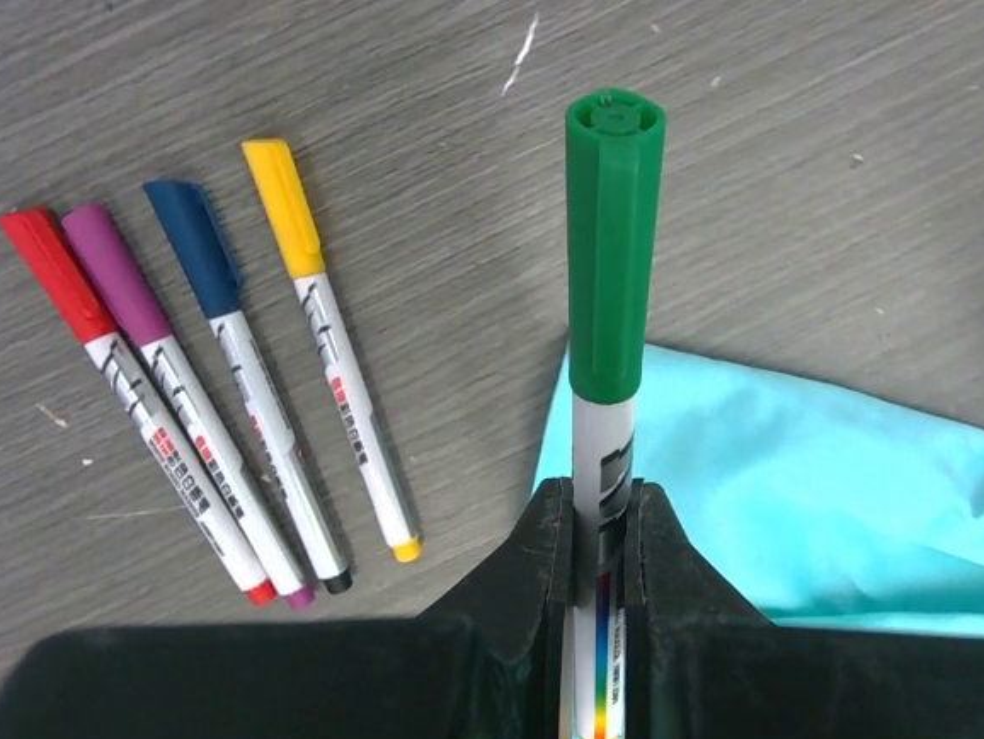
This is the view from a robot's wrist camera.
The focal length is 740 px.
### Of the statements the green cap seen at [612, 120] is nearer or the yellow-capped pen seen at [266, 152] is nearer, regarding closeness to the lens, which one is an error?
the yellow-capped pen is nearer

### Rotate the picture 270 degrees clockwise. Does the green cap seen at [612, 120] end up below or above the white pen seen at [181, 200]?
above

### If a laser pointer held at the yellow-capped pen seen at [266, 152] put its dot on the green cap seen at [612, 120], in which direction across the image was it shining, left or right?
right

